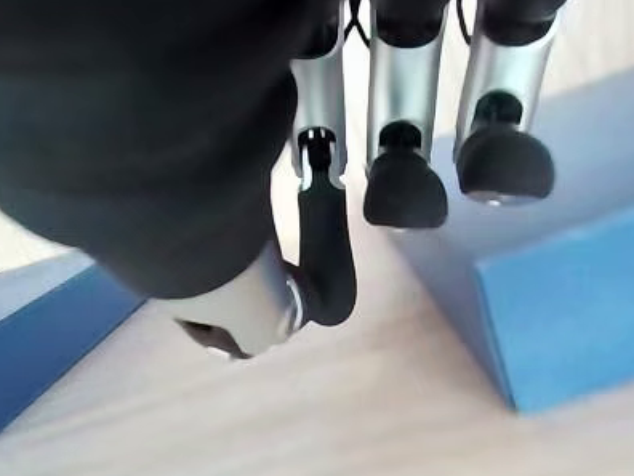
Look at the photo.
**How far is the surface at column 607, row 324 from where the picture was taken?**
13.9 centimeters

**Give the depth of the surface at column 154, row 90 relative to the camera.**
5.3 centimeters

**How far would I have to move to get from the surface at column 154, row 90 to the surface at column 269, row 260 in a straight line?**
3.9 centimeters

